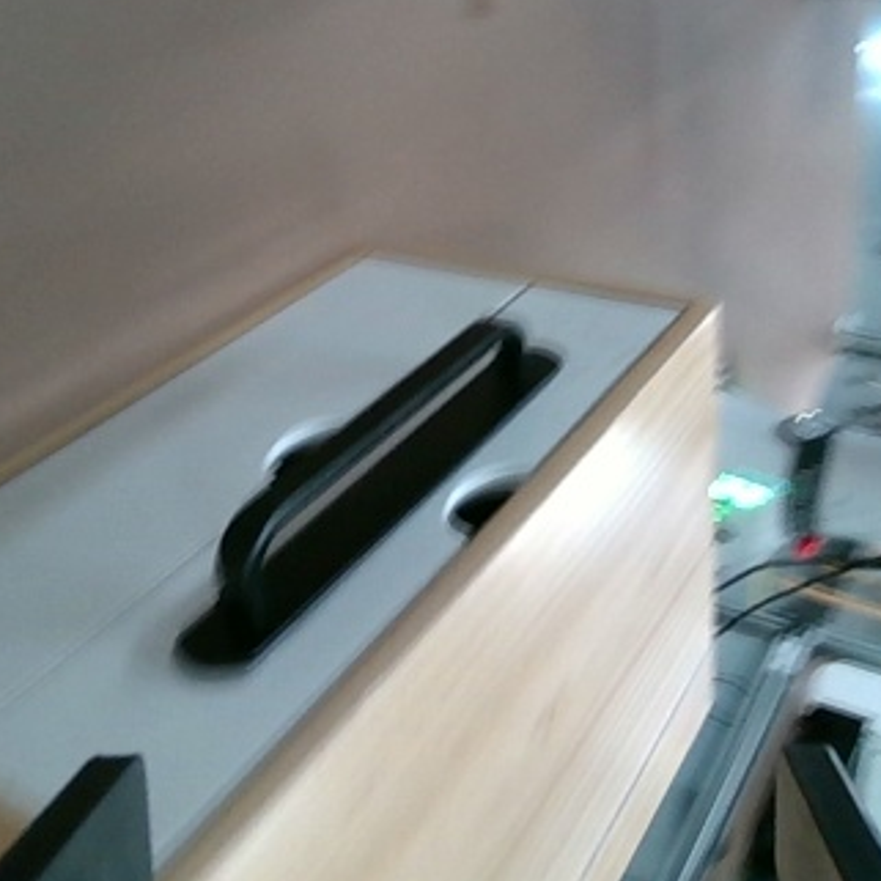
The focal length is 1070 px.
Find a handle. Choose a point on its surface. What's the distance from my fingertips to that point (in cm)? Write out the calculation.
Where the fingertips would meet: pixel (468, 771), depth ≈ 16.4 cm
Handle: pixel (369, 495), depth ≈ 37.1 cm
Forward = object depth − fingertip depth = 37.1 − 16.4 = 20.7 cm
Right of the fingertips ≈ -4.8 cm
Down from the fingertips ≈ -1.8 cm
Total distance = √(forward² + right² + down²) = √(20.7² + (-4.8)² + (-1.8)²) = 21.3 cm
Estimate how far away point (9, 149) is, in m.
0.391
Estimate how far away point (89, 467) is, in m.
0.406
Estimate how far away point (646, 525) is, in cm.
45.4
